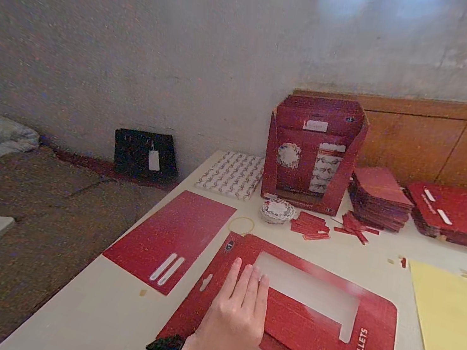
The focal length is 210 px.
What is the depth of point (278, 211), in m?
0.523
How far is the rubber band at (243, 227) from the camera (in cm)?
51.3
